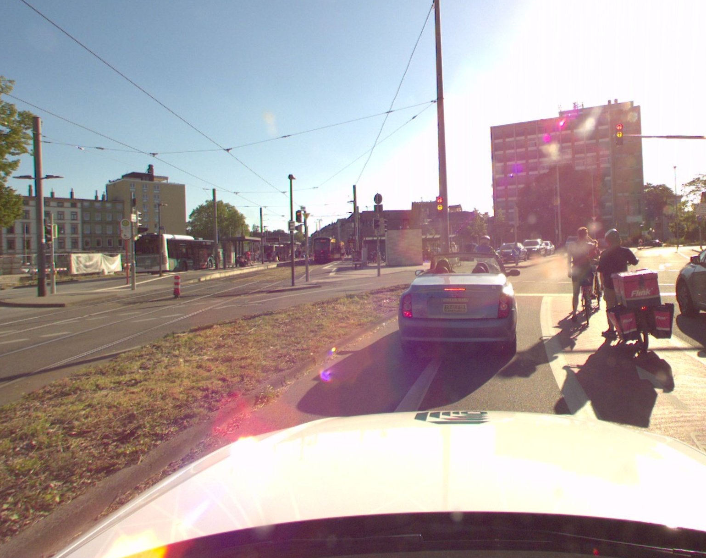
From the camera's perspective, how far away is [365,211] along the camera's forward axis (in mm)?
72128

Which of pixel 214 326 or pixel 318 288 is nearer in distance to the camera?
pixel 214 326

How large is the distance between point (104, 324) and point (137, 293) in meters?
10.4

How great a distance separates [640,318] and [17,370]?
28.7 feet

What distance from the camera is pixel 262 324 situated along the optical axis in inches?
343

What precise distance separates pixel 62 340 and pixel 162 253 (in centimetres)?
2884

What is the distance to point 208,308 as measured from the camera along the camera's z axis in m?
13.9

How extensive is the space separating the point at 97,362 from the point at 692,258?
9.88m

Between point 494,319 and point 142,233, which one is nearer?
point 494,319

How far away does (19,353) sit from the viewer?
8839mm

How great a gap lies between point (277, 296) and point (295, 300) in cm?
238

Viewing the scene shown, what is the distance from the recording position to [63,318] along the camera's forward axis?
45.1 ft

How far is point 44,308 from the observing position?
1721 cm

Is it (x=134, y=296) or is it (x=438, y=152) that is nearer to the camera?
(x=438, y=152)

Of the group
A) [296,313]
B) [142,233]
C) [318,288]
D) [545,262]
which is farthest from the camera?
[545,262]

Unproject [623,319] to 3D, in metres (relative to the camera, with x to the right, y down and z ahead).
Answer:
(3.70, 0.58, 5.52)

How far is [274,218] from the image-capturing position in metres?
19.4

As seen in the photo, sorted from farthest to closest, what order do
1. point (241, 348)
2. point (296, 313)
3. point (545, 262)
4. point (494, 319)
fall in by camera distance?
point (545, 262) → point (296, 313) → point (241, 348) → point (494, 319)

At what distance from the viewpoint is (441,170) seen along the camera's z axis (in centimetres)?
1595

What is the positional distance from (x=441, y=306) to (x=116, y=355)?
5.22 meters

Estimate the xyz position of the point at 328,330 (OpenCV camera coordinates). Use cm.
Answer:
(-31, 83, 774)

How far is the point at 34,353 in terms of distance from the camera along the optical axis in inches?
346

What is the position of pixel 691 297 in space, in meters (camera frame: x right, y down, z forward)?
(6.62, 0.41, 7.61)
